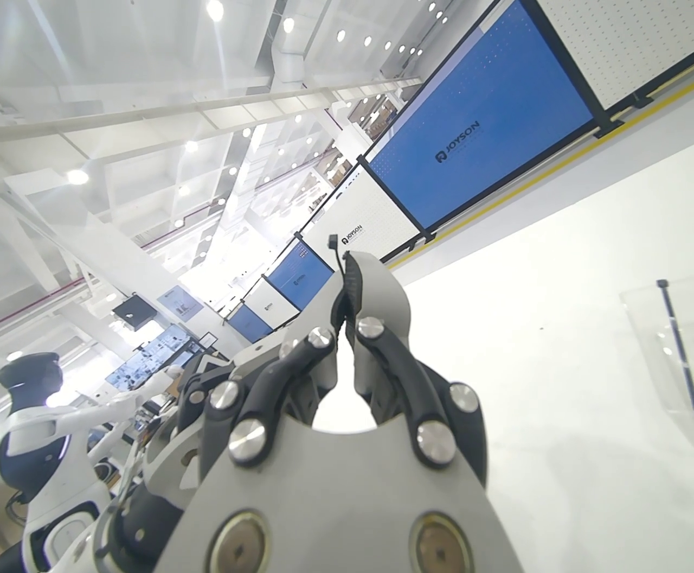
1. So how far away from us is the point at 153,17 in this picture?
4.35 m
2. From the camera, how far is the point at 323,173?
8.59 m
3. Between the point at 310,256 and the point at 323,173, what's the distance?
6.31 m
4. distance from the point at 634,262 to the point at 535,342?
0.12 m
5. What's the 3D distance the point at 153,17 to the point at 534,167?
6.81 m
6. distance from camera to the point at 259,147?
7.63 m
